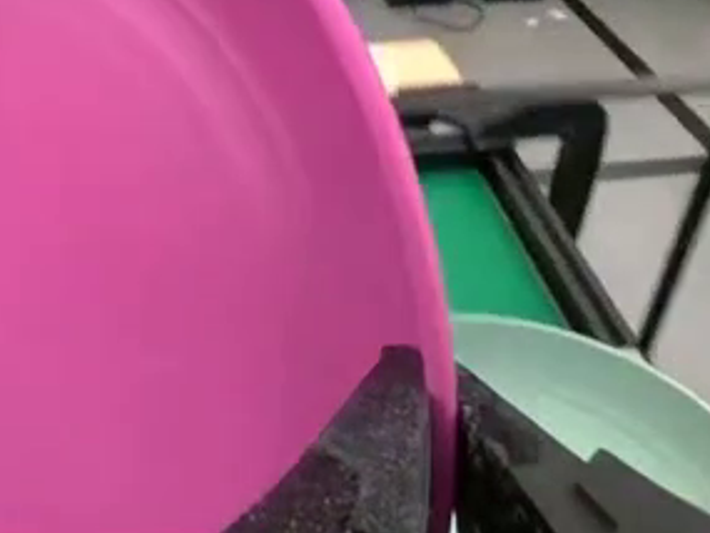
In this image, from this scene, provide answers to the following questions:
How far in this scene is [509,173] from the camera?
494mm

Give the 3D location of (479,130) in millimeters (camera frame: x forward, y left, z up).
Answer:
(513, -79, 87)

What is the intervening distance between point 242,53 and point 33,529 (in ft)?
0.316

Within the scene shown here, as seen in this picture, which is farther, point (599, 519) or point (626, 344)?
point (626, 344)

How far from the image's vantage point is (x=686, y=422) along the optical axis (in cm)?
29.3

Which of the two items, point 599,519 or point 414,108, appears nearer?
point 599,519

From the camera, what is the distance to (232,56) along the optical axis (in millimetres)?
114

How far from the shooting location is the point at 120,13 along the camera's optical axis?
0.121m

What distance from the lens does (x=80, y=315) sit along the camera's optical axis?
140 millimetres

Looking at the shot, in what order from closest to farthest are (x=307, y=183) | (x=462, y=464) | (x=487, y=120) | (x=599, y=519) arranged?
(x=599, y=519)
(x=462, y=464)
(x=307, y=183)
(x=487, y=120)

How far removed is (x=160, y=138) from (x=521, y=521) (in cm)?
8.3

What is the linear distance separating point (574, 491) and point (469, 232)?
16.01 inches

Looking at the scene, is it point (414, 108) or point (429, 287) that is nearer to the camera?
point (429, 287)

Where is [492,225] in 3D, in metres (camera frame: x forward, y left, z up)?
(0.476, -0.080, 0.025)

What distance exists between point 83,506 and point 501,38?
239.3 cm

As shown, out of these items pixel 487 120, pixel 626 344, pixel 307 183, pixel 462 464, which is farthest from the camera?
pixel 487 120

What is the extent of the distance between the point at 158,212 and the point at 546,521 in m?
0.085

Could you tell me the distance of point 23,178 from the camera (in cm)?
13.7

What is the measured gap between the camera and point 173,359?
135 millimetres

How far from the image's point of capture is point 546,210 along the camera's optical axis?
459mm

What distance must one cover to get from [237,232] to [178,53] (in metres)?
0.028

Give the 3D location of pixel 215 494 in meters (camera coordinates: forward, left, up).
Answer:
(0.133, 0.023, -0.037)

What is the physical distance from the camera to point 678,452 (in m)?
0.292
